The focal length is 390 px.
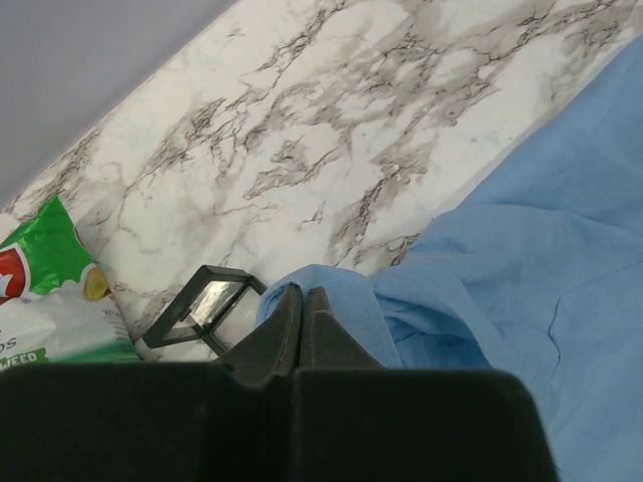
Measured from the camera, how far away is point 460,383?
0.108 feet

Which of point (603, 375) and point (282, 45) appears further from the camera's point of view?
point (282, 45)

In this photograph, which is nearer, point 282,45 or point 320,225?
point 320,225

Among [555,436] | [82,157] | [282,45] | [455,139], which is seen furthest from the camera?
[82,157]

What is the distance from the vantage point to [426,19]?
337 mm

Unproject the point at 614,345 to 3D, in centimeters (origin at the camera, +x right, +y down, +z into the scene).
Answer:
(20.4, 7.0, 27.3)

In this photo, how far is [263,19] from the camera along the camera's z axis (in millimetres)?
371

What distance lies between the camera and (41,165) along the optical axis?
0.40 m

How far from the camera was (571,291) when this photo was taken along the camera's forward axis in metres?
0.28

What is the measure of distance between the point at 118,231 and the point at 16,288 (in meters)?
0.10

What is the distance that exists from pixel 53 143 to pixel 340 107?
0.29 meters

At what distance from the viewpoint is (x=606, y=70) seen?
0.953 feet

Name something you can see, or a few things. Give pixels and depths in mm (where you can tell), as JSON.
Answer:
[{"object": "small black-framed clear box", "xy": [201, 310]}, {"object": "blue cloth", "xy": [341, 300], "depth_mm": 150}]

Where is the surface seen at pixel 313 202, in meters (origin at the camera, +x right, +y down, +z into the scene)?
(-0.009, -0.037, 0.338)

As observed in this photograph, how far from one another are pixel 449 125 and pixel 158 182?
26.9cm

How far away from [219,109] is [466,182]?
0.23 meters

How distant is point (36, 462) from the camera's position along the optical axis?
29 mm

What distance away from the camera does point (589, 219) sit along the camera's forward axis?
28.4 cm
